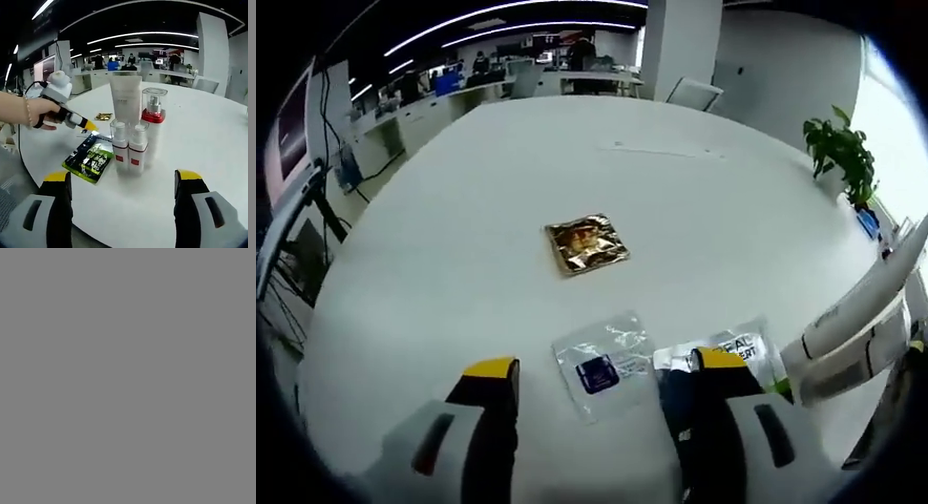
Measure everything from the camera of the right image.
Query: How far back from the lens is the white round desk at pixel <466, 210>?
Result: About 9.0 inches.
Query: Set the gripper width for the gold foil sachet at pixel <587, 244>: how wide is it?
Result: About 2.4 inches.
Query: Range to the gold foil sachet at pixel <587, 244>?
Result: About 7.9 inches.
